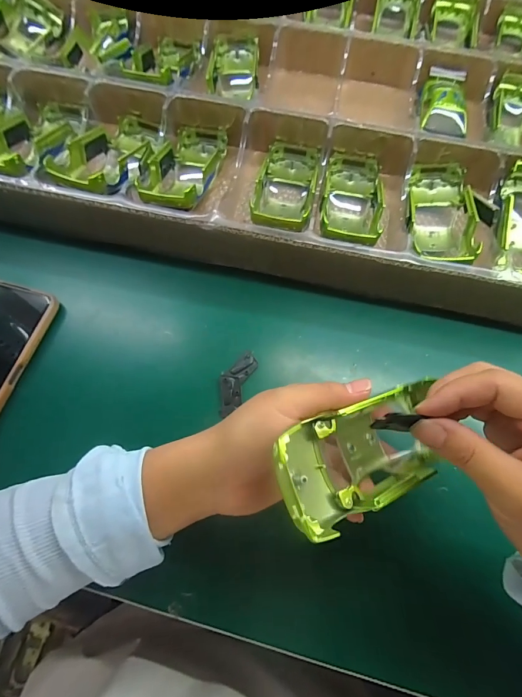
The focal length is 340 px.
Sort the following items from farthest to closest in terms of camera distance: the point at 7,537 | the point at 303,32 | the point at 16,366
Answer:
the point at 303,32 > the point at 16,366 > the point at 7,537

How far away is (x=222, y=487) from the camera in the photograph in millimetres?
188

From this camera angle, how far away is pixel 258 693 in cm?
28.9

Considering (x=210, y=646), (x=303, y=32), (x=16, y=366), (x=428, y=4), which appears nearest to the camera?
(x=16, y=366)

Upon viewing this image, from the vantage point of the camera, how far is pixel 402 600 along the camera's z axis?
0.859ft

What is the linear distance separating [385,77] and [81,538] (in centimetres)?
54.8

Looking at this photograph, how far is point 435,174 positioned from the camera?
34.8cm

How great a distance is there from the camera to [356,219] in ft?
1.092

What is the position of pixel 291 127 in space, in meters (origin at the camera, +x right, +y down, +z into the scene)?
(0.030, -0.221, 0.339)

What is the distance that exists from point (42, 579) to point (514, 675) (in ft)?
0.978

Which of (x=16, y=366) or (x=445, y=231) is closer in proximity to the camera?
(x=16, y=366)

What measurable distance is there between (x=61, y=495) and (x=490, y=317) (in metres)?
0.346

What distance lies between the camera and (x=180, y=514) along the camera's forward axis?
195mm

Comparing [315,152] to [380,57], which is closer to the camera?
[315,152]

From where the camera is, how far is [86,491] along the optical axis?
0.609ft

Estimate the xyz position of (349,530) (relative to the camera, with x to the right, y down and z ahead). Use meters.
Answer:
(0.076, 0.155, 0.289)

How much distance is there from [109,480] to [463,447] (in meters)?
0.185

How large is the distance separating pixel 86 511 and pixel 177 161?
0.327 m

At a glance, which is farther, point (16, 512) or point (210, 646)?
point (210, 646)

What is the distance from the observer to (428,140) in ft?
1.063

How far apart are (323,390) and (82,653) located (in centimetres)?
34.0

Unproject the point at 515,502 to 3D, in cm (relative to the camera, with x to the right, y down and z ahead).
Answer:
(11.1, 6.7, 14.7)

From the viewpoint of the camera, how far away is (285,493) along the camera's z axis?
6.15 inches
